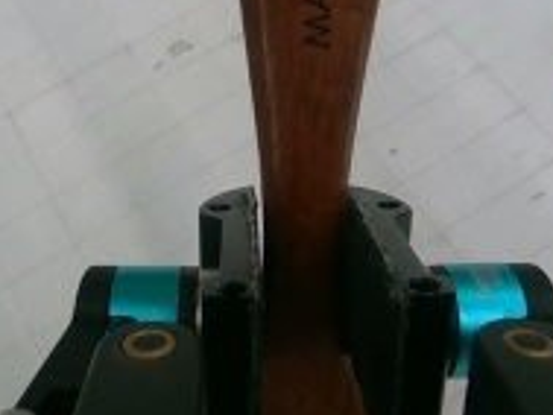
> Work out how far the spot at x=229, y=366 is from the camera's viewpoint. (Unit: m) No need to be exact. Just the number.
0.08
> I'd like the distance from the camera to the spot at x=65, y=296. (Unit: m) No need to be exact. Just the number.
0.19
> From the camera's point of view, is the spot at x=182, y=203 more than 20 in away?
no
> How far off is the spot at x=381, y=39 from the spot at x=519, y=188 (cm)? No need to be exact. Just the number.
7
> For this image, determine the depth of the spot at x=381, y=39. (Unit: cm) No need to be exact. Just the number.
22
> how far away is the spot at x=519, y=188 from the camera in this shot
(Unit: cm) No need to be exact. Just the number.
20
